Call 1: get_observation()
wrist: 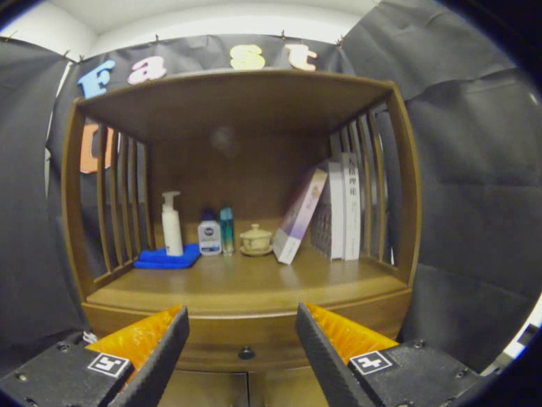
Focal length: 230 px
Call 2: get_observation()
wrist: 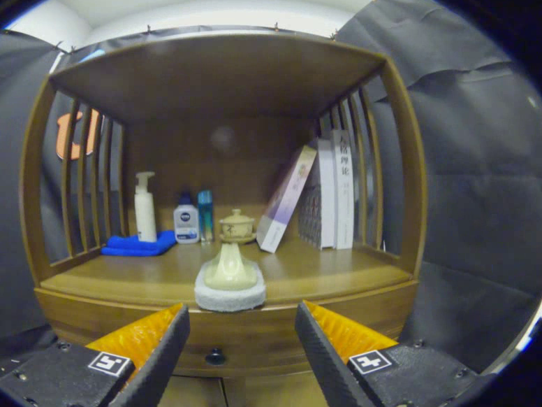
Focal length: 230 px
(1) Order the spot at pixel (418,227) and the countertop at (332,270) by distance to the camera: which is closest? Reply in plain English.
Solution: The spot at pixel (418,227), it seems.
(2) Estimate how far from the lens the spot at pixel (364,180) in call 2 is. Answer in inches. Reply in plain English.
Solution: Roughly 15.4 in.
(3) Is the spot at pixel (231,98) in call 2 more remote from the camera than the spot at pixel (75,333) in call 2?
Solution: yes
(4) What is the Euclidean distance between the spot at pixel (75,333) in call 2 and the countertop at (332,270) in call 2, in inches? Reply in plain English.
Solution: The distance is about 15.8 in.
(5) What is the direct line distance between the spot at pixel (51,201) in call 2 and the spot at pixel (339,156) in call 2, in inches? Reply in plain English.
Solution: Looks like 46.4 in.
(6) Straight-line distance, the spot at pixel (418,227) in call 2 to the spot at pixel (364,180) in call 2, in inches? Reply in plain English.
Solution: Close to 6.4 in.
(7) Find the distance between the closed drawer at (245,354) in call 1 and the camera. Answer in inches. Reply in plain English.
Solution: Roughly 9.9 in.
